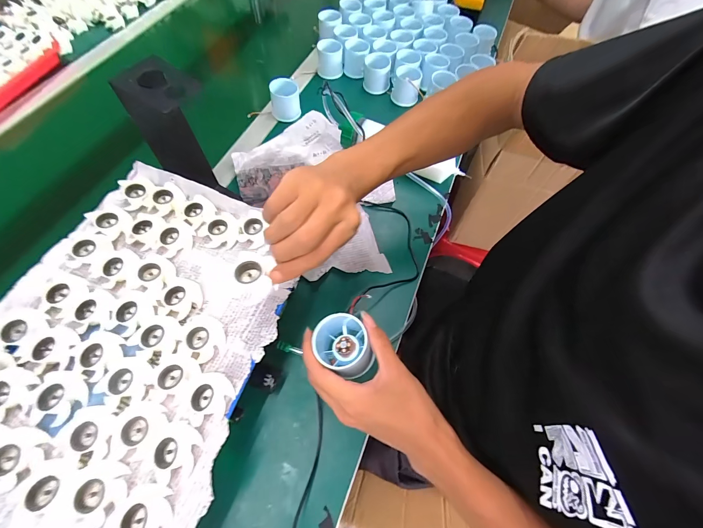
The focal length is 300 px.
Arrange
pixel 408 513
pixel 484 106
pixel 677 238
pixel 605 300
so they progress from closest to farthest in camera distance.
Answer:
pixel 677 238 → pixel 605 300 → pixel 484 106 → pixel 408 513

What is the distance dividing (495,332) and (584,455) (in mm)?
146

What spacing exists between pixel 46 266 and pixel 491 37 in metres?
0.872

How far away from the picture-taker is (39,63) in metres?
0.617

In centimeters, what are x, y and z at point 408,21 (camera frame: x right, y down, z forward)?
(12.7, -53.9, 66.7)

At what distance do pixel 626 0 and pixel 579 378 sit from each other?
85.8cm

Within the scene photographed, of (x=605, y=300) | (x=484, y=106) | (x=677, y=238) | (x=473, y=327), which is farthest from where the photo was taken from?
(x=473, y=327)

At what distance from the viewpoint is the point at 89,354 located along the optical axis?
280mm

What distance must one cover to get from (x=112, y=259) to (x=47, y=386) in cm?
12.7

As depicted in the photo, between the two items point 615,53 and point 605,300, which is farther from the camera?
point 615,53

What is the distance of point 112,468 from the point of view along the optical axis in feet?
0.818

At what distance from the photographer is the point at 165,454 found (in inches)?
9.69

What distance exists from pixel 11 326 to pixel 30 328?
0.047 ft

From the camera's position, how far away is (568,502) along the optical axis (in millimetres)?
211

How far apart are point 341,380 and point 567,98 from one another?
0.329 m

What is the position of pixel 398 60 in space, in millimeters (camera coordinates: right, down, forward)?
(95, -411, 607)

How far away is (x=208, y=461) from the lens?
0.251 metres

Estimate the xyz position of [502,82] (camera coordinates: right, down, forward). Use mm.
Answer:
(160, -192, 318)

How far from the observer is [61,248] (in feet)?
1.093

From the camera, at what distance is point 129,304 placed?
0.998 feet

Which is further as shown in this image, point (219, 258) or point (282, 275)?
point (219, 258)

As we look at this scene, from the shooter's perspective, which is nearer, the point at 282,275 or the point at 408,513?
the point at 282,275

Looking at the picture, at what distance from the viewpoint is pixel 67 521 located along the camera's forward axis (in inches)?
9.13
